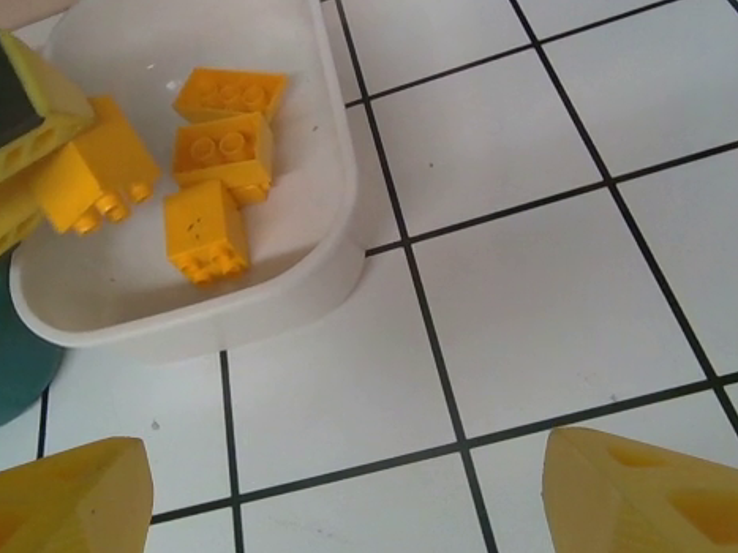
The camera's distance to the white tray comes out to 395 millimeters.
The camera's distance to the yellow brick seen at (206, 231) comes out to 300 millimeters.
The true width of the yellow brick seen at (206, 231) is 39 millimeters.
